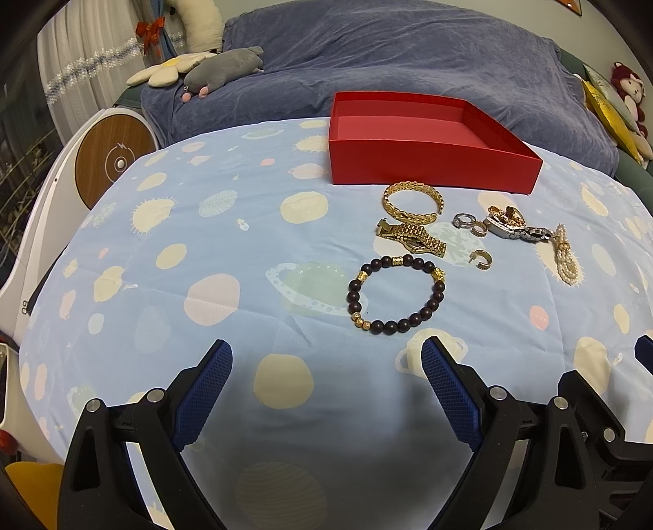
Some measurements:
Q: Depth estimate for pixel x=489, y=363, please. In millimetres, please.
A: Roughly 123 mm
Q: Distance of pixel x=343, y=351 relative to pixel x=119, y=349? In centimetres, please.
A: Roughly 18.1 cm
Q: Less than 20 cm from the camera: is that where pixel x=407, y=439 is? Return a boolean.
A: True
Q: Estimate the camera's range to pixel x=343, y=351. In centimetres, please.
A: Roughly 14.1 cm
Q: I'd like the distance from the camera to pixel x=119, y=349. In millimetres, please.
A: Roughly 148 mm
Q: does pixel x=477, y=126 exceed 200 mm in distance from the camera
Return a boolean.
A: True
